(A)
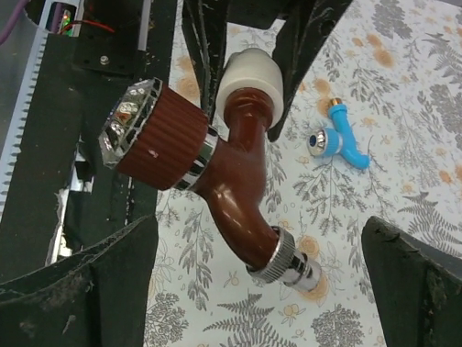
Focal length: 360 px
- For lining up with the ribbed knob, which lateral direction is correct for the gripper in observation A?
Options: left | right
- left
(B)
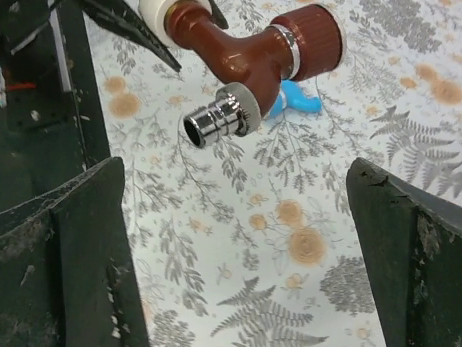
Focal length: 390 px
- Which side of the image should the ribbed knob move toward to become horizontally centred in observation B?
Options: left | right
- left
